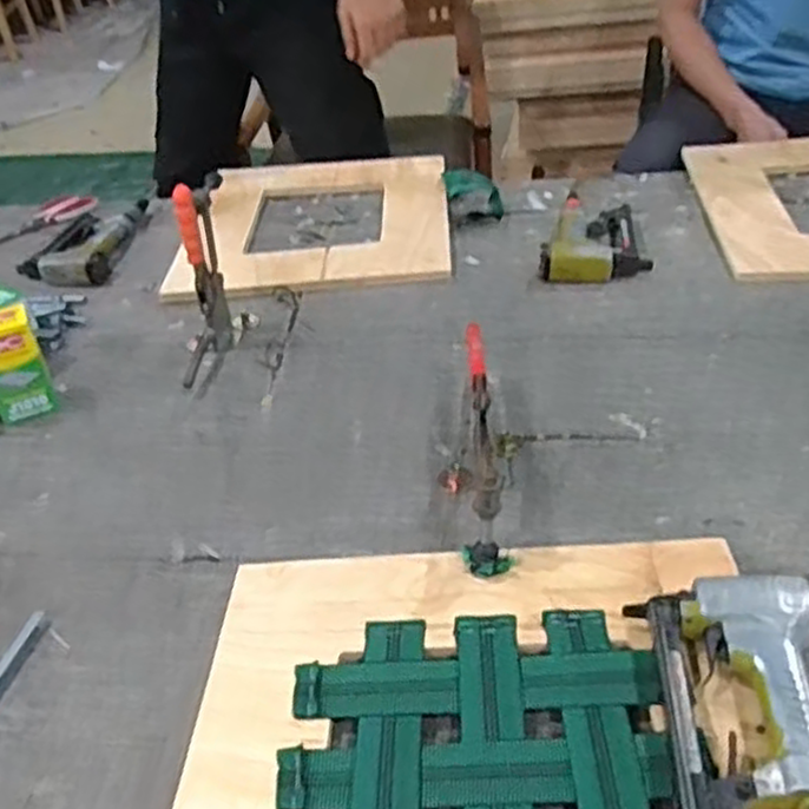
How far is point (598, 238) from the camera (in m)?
1.170
